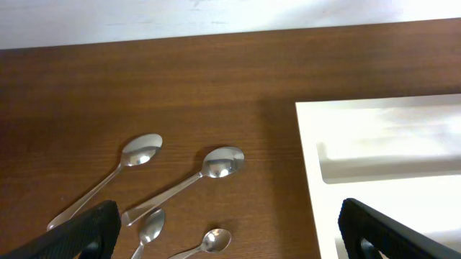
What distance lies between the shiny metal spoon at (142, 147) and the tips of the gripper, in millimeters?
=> 281 millimeters
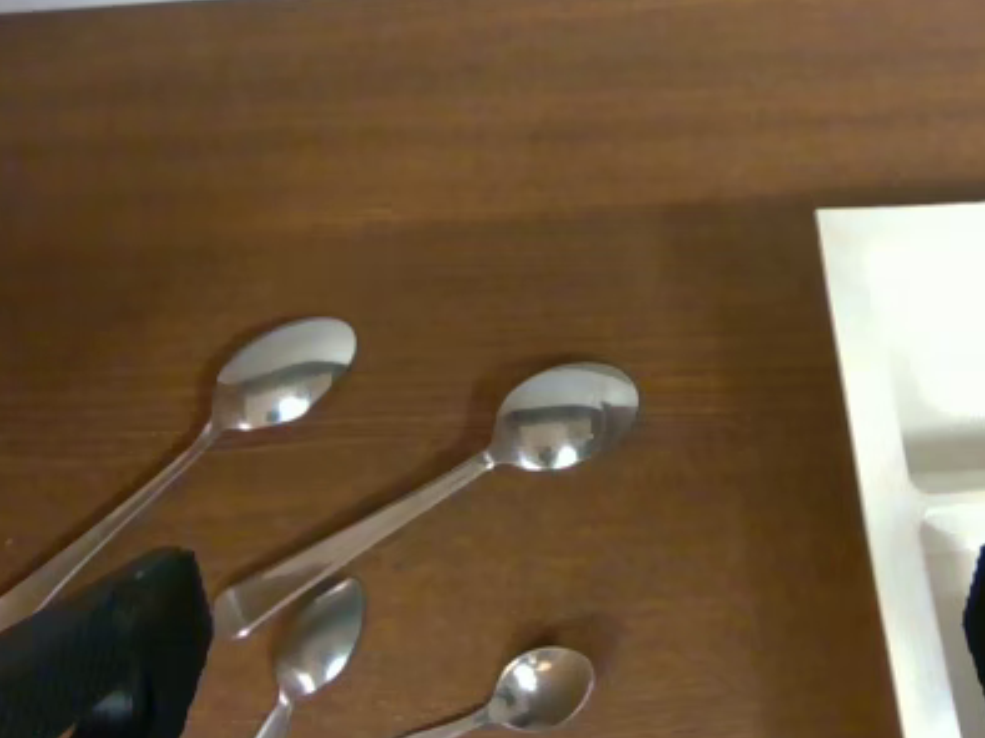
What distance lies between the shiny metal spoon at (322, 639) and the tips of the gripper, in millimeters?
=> 252 millimeters
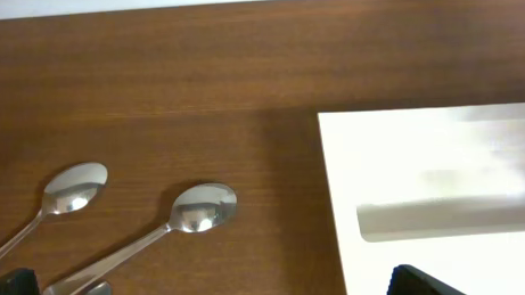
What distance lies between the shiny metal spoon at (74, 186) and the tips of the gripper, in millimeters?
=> 280 millimeters
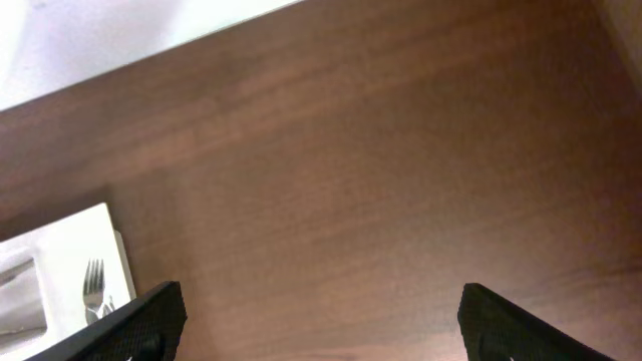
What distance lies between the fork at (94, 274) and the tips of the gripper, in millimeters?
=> 367 millimeters
